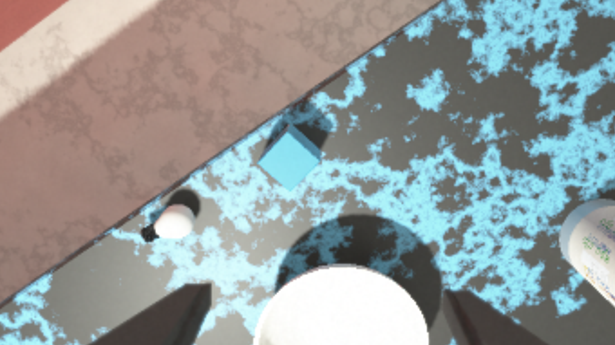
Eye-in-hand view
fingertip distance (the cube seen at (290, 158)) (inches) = 8
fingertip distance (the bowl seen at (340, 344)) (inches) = 11
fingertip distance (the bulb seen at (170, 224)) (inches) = 9
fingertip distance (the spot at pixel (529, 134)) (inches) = 10
